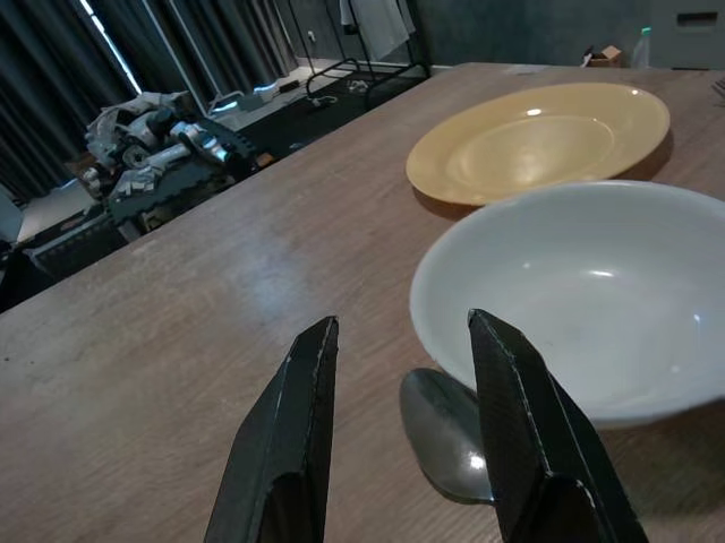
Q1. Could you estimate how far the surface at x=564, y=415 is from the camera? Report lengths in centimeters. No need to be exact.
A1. 7 centimeters.

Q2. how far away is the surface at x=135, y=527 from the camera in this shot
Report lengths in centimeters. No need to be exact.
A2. 22 centimeters.

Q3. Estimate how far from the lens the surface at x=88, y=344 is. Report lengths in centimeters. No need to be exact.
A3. 38 centimeters.

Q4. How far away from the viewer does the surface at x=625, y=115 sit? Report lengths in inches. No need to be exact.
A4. 14 inches.

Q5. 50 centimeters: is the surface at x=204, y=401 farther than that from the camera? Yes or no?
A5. No.

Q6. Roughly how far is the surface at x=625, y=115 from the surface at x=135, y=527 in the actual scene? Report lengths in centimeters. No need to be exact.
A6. 42 centimeters.

